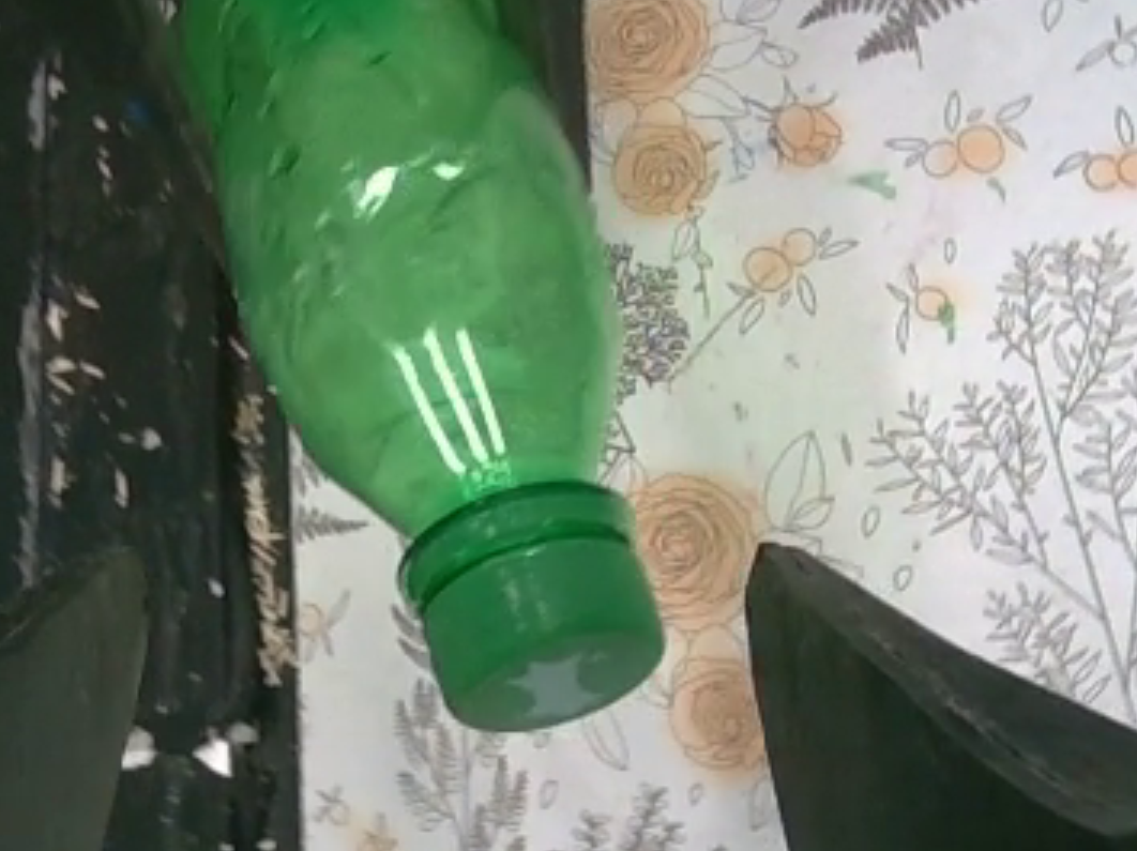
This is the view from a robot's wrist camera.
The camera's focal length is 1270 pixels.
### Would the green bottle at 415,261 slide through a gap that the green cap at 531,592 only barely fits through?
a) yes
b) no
b

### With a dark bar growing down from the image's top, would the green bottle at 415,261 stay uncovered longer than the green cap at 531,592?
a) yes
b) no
b

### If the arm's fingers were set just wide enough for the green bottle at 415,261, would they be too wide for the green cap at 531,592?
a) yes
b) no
a

